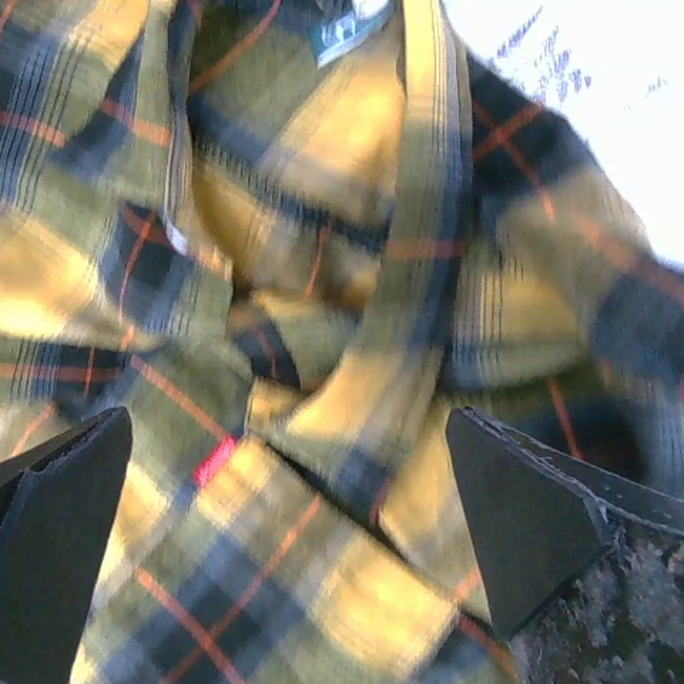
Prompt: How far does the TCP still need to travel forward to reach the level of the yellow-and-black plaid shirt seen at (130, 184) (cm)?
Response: 8.0 cm more.

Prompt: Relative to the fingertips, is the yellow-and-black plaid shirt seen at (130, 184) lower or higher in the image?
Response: The yellow-and-black plaid shirt seen at (130, 184) is higher in the image.

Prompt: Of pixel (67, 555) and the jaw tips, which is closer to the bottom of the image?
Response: Pixel (67, 555) is nearer the bottom of the image than the jaw tips.

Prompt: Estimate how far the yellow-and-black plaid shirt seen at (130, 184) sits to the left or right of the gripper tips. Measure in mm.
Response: Approximately 54 mm left.

